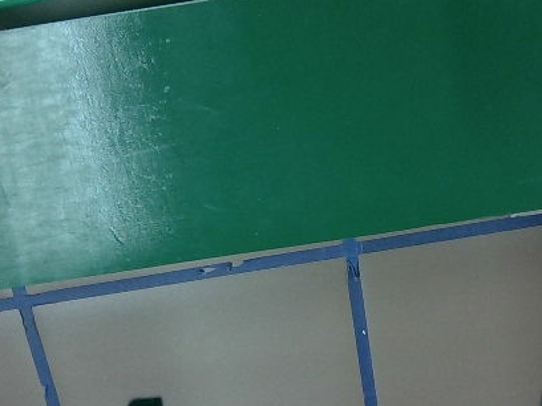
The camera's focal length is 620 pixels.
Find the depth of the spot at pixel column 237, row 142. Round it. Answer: Approximately 0.36 m
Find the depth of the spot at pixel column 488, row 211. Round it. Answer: Approximately 0.36 m
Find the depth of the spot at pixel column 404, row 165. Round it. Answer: Approximately 0.36 m
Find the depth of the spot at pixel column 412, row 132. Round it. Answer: Approximately 0.35 m
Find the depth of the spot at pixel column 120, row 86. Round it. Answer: Approximately 0.35 m
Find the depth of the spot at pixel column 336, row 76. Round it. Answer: Approximately 0.35 m
